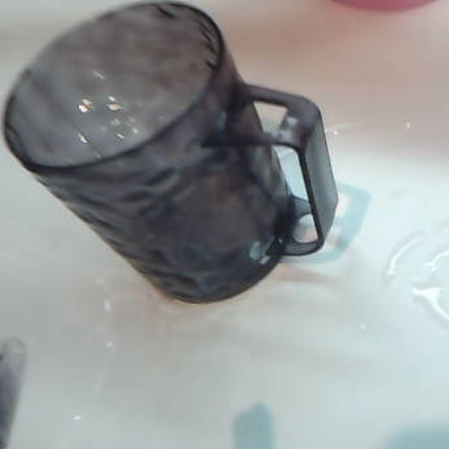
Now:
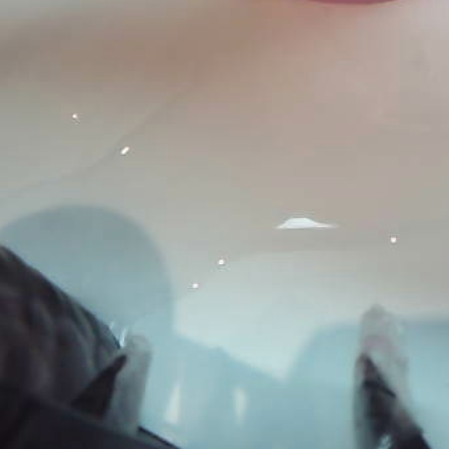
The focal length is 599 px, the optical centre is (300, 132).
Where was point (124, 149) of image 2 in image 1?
hidden
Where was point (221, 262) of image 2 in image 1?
hidden
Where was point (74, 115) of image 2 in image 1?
hidden
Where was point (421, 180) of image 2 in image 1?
[423, 96]
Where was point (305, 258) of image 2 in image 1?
[362, 133]
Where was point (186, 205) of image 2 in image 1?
hidden
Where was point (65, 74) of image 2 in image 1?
hidden
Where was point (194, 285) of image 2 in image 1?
hidden
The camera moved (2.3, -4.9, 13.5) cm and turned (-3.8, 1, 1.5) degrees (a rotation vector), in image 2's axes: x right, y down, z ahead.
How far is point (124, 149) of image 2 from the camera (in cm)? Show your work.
Same point in image 1: hidden, so can't triangulate
Estimated depth ≈ 18.3 cm
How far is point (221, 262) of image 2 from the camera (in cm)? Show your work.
Same point in image 1: hidden, so can't triangulate
Estimated depth ≈ 15.1 cm
